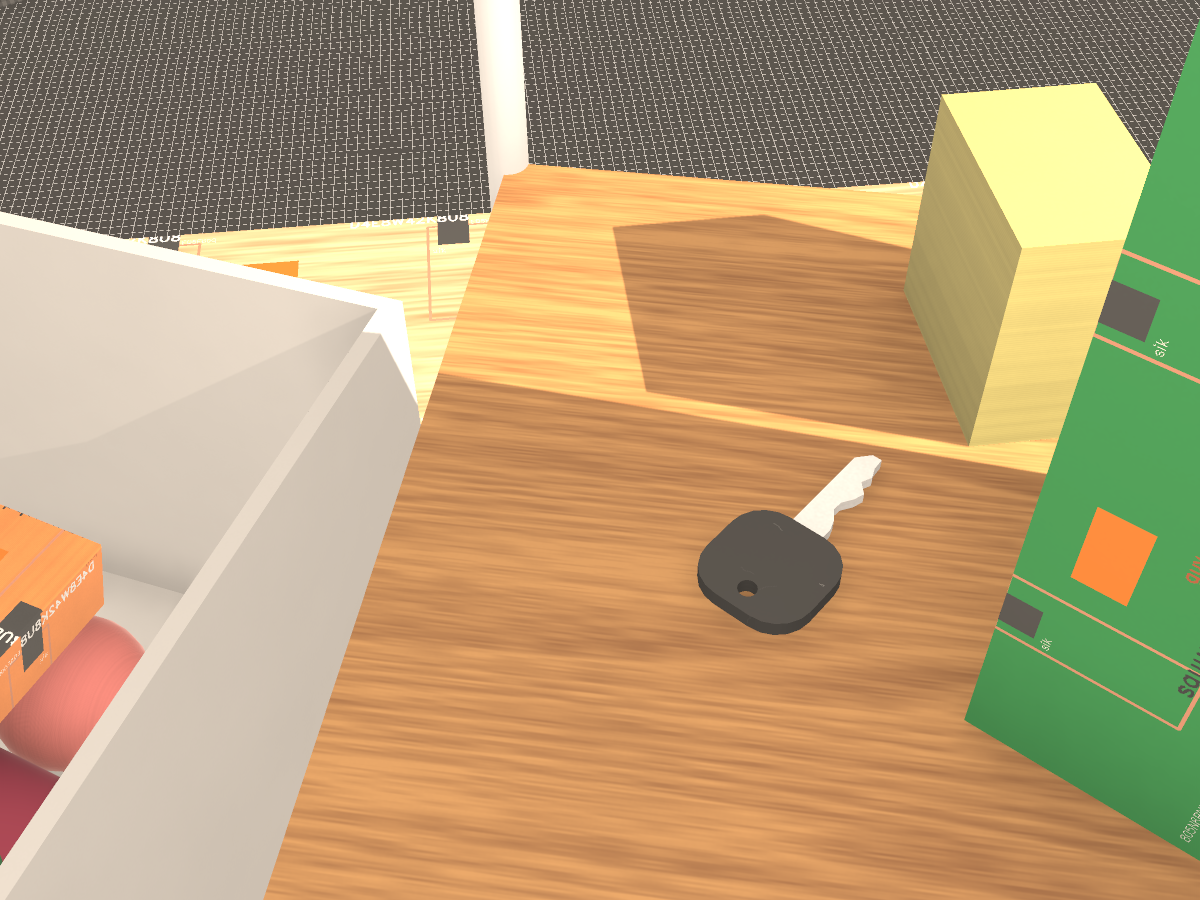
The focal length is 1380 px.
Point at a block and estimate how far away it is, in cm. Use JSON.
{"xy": [1019, 250], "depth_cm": 25.9}
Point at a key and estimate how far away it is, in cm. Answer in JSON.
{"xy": [782, 557], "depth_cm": 27.2}
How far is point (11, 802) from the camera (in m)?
0.514
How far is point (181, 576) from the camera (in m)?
0.654
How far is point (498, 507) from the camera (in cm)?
28.6
